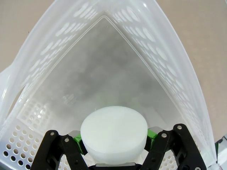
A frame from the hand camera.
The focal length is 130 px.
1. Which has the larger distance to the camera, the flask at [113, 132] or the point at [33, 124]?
Ranking the flask at [113, 132] and the point at [33, 124] by depth, the farther comes out as the point at [33, 124].
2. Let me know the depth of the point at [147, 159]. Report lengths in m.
Measured from the camera, the point at [147, 159] is 0.073 meters away.
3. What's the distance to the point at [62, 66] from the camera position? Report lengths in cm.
The point at [62, 66] is at a depth of 12.4 centimeters.
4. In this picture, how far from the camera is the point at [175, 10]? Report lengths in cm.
The camera is separated from the point at [175, 10] by 10.4 centimeters.
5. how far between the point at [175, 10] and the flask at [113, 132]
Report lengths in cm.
The segment joining the point at [175, 10] and the flask at [113, 132] has a length of 13.2 centimeters.
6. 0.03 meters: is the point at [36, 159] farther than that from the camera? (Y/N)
Y
